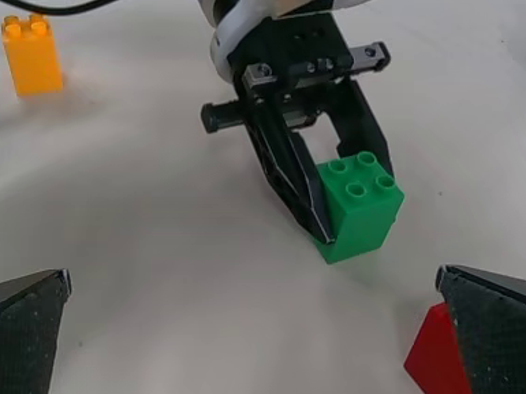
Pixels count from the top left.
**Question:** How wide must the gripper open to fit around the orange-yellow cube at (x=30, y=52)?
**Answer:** 31 millimetres

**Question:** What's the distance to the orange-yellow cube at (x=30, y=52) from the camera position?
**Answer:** 339 millimetres

